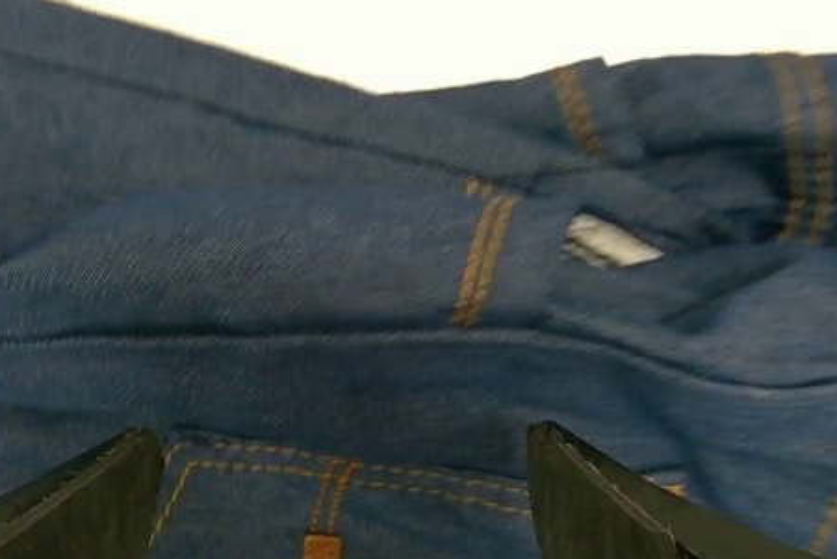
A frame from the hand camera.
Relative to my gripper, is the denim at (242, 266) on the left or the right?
left
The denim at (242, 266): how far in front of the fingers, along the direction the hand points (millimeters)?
24
